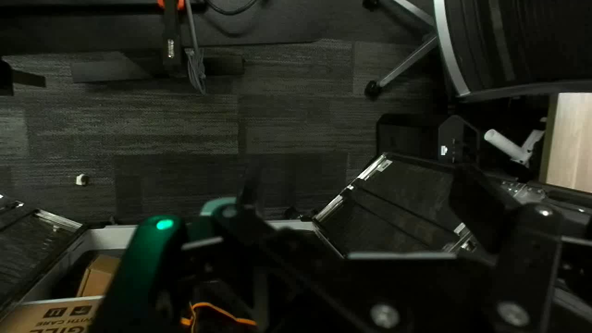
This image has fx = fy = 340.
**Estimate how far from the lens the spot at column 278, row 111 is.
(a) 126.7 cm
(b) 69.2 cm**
(a) 126.7 cm

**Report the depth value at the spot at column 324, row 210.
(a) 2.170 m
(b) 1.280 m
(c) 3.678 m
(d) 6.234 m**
(b) 1.280 m

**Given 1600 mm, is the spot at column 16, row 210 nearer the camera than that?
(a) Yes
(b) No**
(a) Yes

